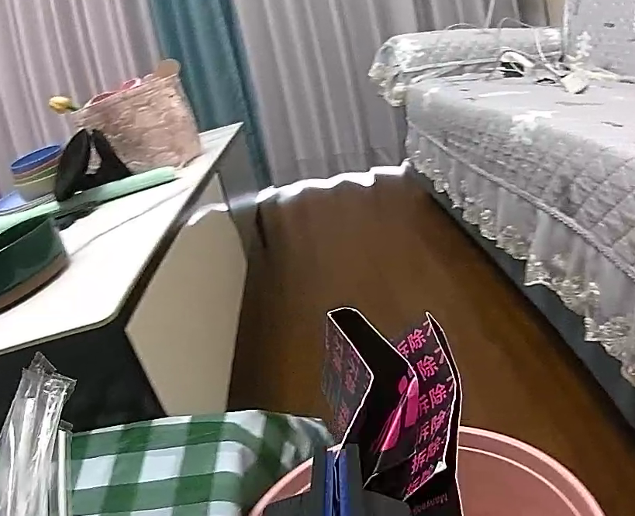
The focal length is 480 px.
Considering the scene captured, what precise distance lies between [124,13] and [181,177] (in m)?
1.521

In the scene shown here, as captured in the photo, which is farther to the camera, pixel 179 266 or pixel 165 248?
pixel 179 266

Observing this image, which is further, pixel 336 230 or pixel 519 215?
pixel 336 230

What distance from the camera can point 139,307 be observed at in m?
0.375

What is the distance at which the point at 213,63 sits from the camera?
6.143 ft

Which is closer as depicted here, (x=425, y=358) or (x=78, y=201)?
(x=425, y=358)

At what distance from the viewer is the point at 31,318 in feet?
1.193

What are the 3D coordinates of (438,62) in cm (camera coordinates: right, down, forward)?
(39.5, -67.8, 149.1)

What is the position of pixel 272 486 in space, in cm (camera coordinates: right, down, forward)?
(-3.5, 16.8, 32.3)

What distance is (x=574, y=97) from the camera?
0.873 metres

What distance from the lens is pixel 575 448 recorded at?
0.578 m

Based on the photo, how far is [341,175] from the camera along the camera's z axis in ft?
6.993

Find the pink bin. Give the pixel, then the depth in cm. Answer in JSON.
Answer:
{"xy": [529, 481], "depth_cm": 28.8}

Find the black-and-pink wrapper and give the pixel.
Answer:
[403, 426]

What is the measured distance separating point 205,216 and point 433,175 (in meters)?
0.822

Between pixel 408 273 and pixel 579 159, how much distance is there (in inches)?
26.13

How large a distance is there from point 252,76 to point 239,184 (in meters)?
1.008

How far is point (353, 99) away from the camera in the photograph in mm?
2000

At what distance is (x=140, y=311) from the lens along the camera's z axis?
0.377 metres
